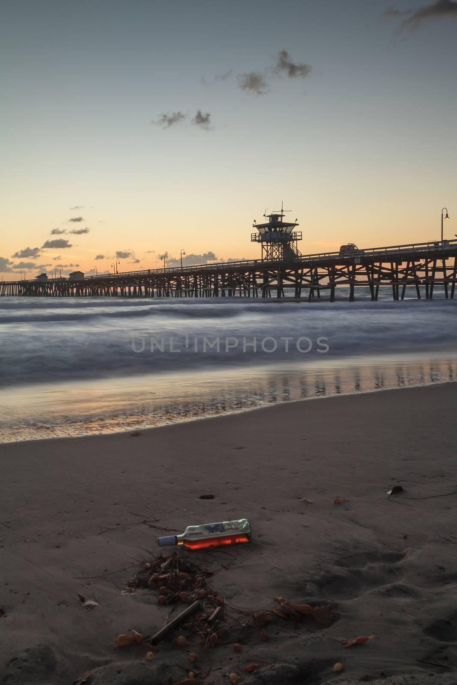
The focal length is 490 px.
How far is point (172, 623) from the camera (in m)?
1.981
